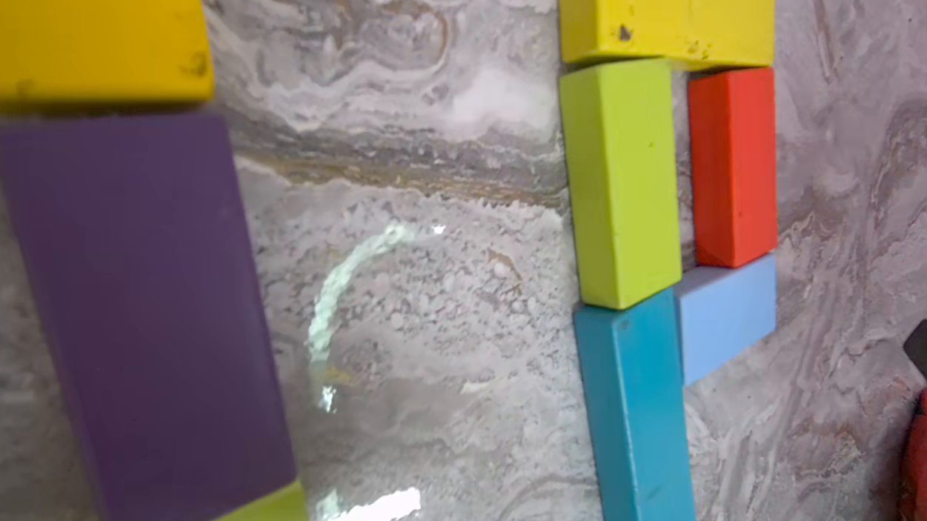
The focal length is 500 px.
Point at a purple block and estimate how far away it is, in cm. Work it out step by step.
Pixel: (146, 330)
Edges: (102, 117), (212, 520)
Span in the image = sqrt((212 - 102)**2 + (520 - 117)**2) = 418 px
Physical span ~ 6.0 cm
Distance from the camera = focal length * physical span / span in the image = 500 * 6.0 / 418 = 7.2 cm
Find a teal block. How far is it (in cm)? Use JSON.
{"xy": [637, 446], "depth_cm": 14.8}
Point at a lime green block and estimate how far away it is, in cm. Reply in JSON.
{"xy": [622, 184], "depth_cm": 13.1}
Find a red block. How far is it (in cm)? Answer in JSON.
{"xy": [733, 164], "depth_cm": 16.2}
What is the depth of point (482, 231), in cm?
12.6
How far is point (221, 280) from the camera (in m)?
0.079
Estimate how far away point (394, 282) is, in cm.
11.3
